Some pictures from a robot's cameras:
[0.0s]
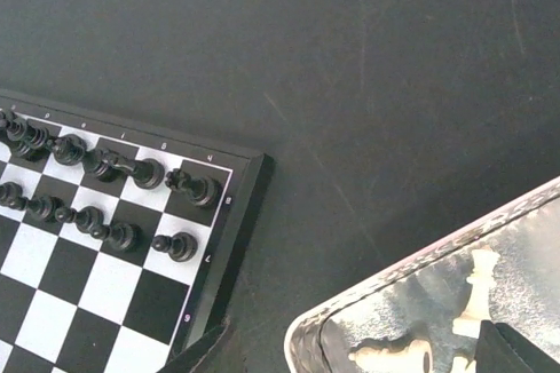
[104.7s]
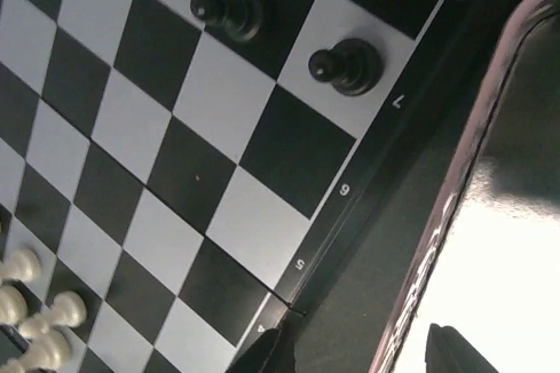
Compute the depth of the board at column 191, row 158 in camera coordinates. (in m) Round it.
0.16 m
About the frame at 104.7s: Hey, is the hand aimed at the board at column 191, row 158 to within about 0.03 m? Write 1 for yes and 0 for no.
0
